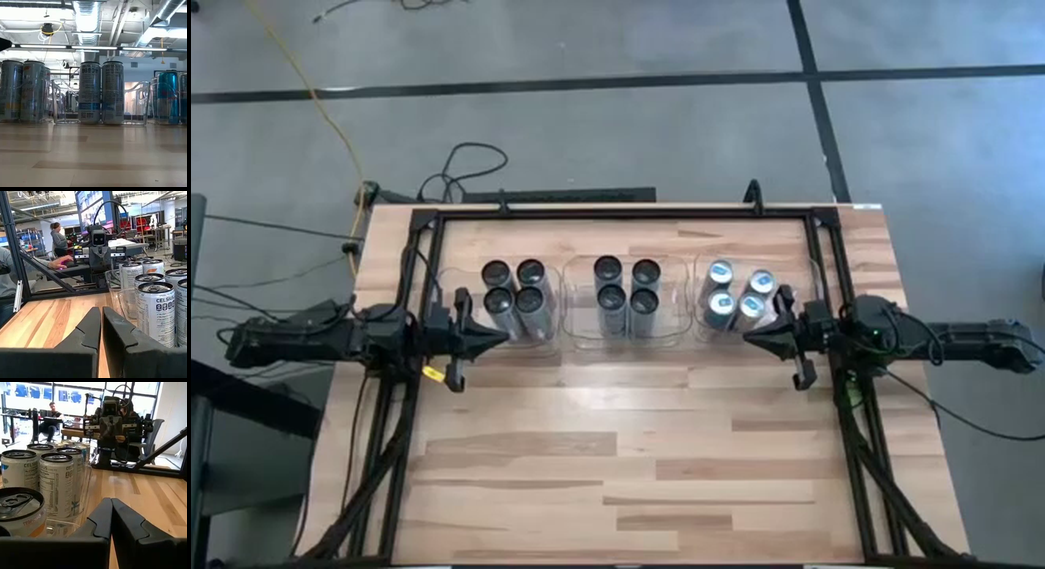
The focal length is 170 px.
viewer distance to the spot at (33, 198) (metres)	4.39
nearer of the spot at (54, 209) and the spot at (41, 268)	spot at (41, 268)
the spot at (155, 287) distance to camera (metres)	0.28
